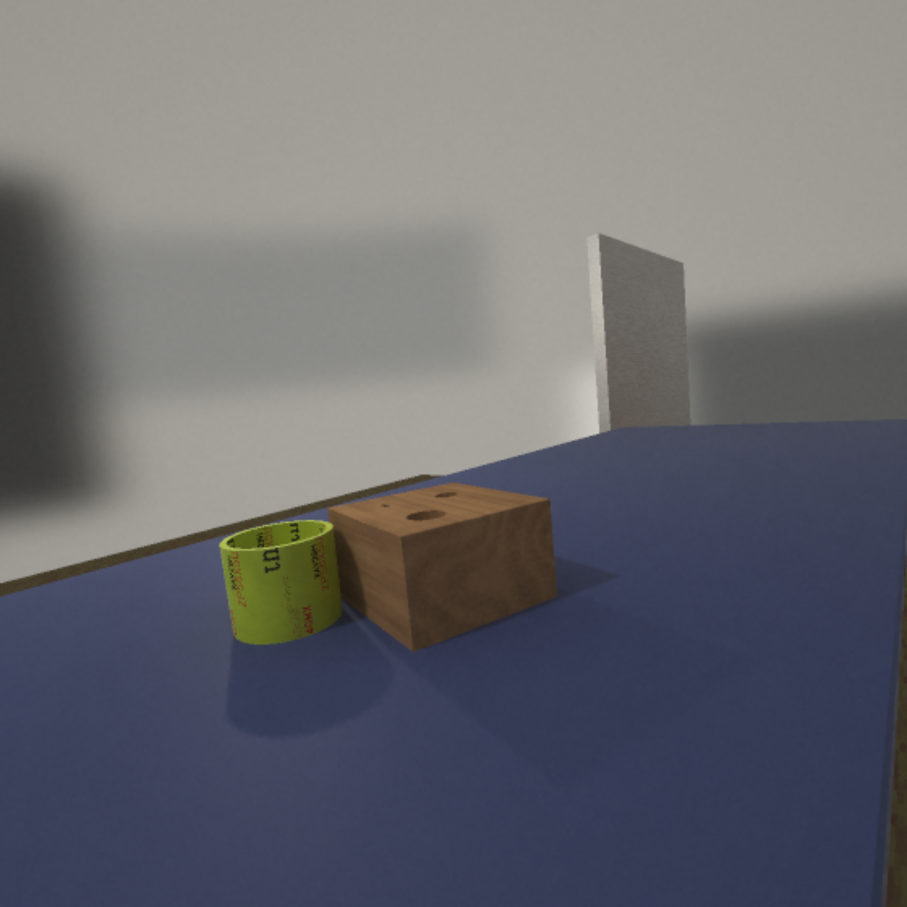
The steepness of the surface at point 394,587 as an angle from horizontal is 90°.
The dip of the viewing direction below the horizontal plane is 7°.
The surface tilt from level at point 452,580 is 90°.
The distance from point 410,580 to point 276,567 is 9 centimeters.
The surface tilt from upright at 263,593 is 0°.
